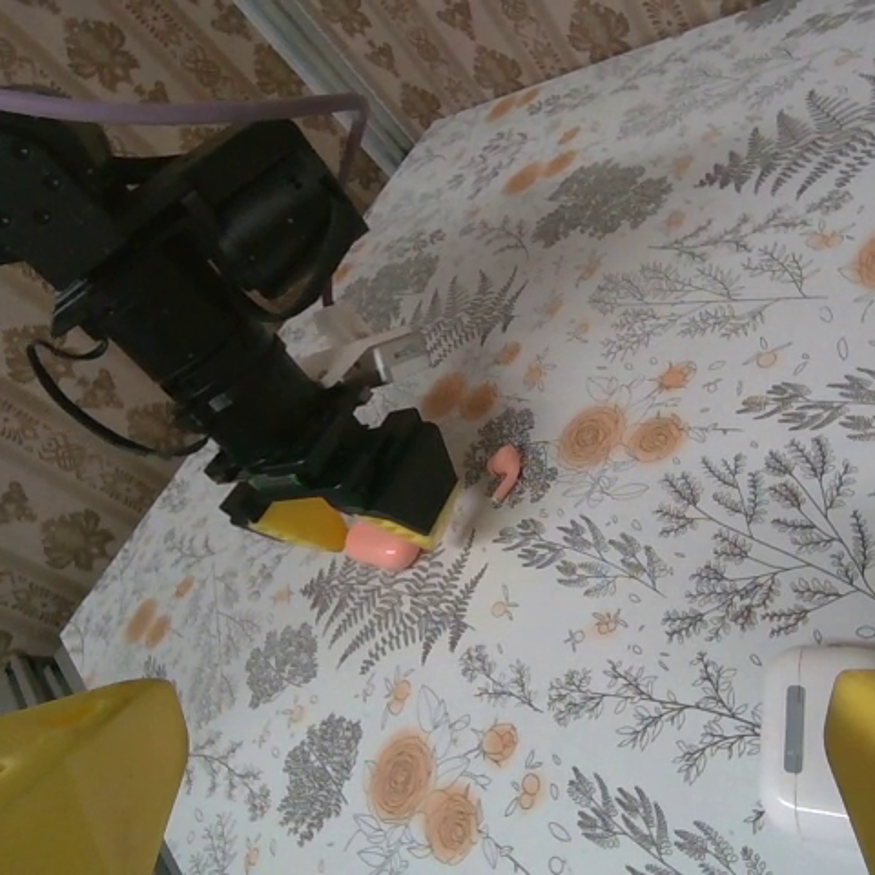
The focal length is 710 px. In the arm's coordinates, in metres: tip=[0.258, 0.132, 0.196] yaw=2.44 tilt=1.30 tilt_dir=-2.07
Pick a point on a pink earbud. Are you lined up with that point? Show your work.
Pink earbud: pixel (504, 473)
Going straight down, the gripper lands: below the picture
Error right in the picture ≈ -0.115 m
Error up in the picture ≈ 0.232 m
Picture right, in the arm's axes = (cos(yaw), sin(yaw)) = (cos(2.44), sin(2.44)) = (-0.764, 0.645)
Picture up, in the arm's axes = (-sin(yaw), cos(yaw)) = (-0.645, -0.764)
Move = error right × picture right + error up × picture up = -0.115 × (-0.764, 0.645) + 0.232 × (-0.645, -0.764) = (-0.062, -0.251) m
Goal = tip + move = (0.258, 0.132) + (-0.062, -0.251) = (0.196, -0.119) m
Length of the move = √((-0.062)² + (-0.251)²) = 0.259 m
Lined up (within 0.02 m)? 0.259 ≥ 0.02, so no
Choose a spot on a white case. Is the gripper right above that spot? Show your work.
White case: pixel (797, 739)
Going straight down, the gripper lands: below the picture
Error right in the picture ≈ -0.001 m
Error up in the picture ≈ 0.049 m
Picture right, in the arm's axes = (cos(yaw), sin(yaw)) = (cos(2.44), sin(2.44)) = (-0.764, 0.645)
Picture up, in the arm's axes = (-sin(yaw), cos(yaw)) = (-0.645, -0.764)
Move = error right × picture right + error up × picture up = -0.001 × (-0.764, 0.645) + 0.049 × (-0.645, -0.764) = (-0.031, -0.038) m
Goal = tip + move = (0.258, 0.132) + (-0.031, -0.038) = (0.227, 0.094) m
Length of the move = √((-0.031)² + (-0.038)²) = 0.049 m
Lined up (within 0.02 m)? 0.049 ≥ 0.02, so no
